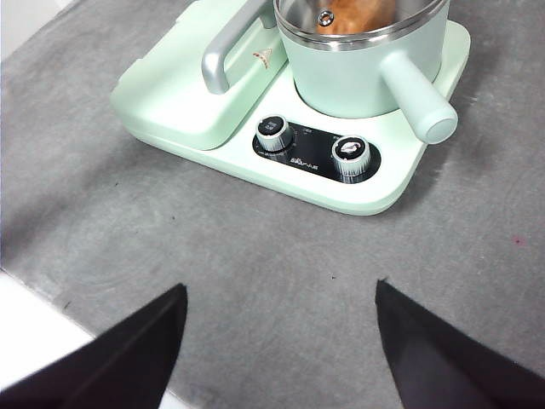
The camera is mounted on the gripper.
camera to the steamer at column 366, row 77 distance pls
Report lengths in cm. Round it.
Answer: About 33 cm.
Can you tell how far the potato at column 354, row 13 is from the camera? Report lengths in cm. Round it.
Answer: Somewhere near 34 cm.
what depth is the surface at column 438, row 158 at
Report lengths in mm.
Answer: 394 mm from the camera.
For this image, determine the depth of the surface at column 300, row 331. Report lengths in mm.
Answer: I'd say 337 mm.
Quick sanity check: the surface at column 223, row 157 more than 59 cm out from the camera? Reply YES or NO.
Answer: NO
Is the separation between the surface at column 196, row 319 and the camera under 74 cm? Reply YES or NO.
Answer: YES
